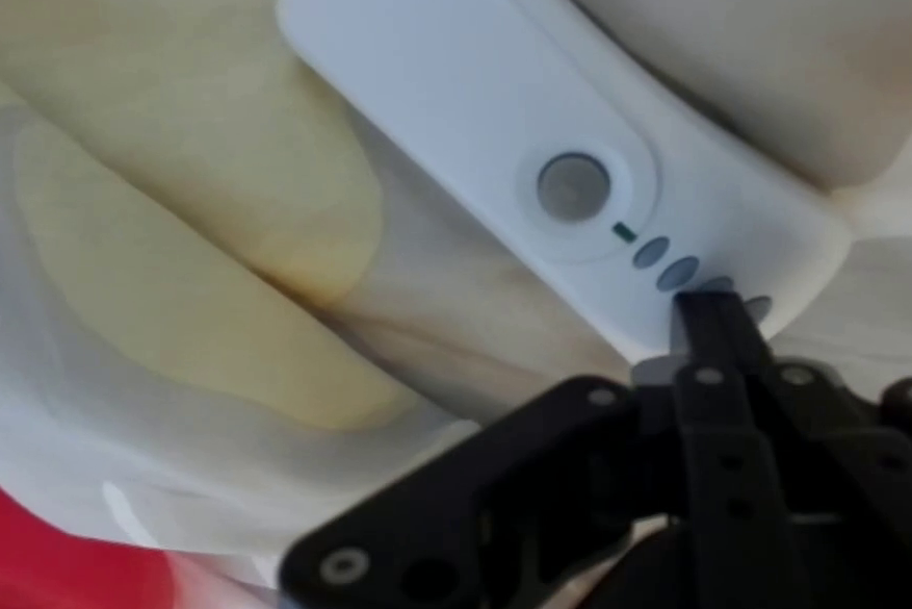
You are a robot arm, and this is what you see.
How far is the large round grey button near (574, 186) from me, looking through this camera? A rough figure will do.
16 centimetres
